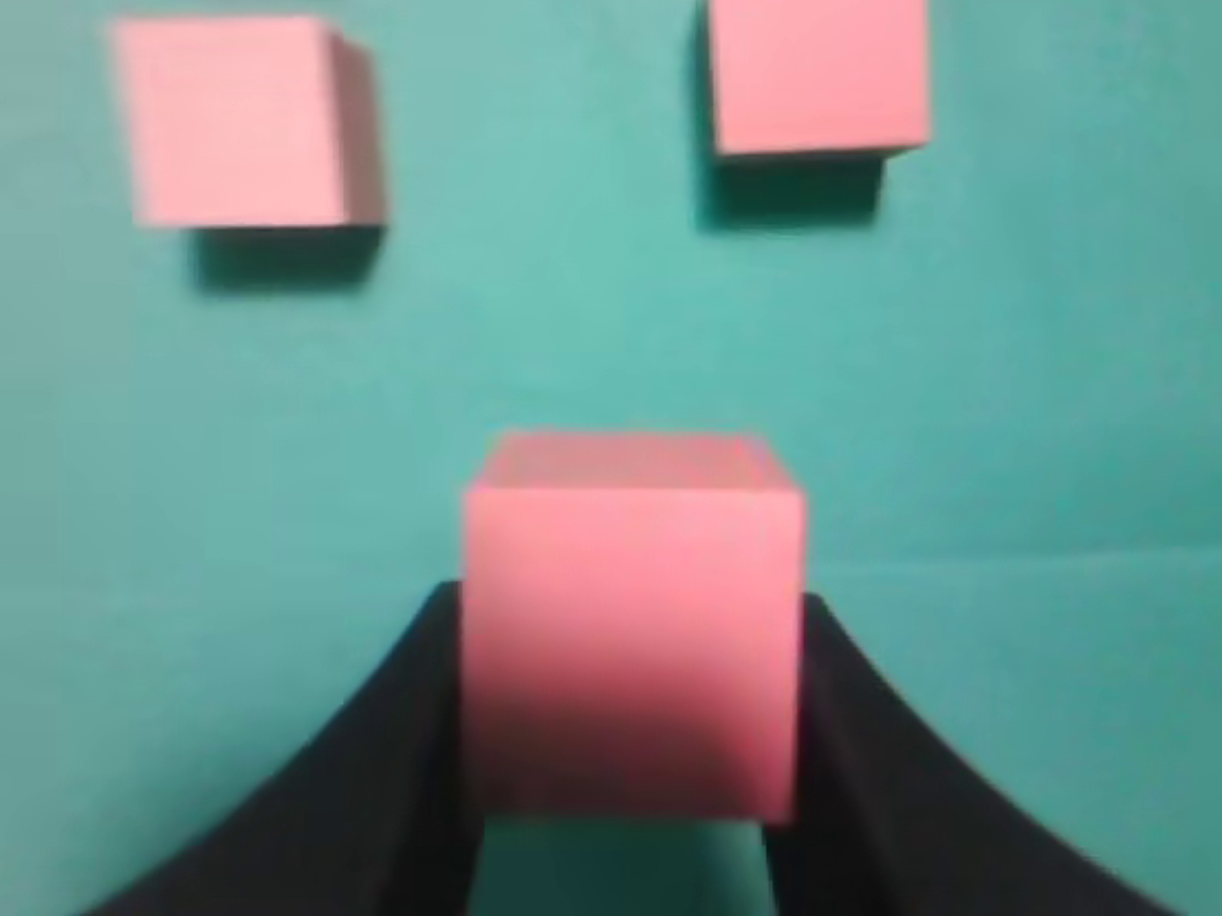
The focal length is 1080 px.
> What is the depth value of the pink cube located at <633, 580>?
94 mm
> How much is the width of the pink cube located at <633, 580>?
29 mm
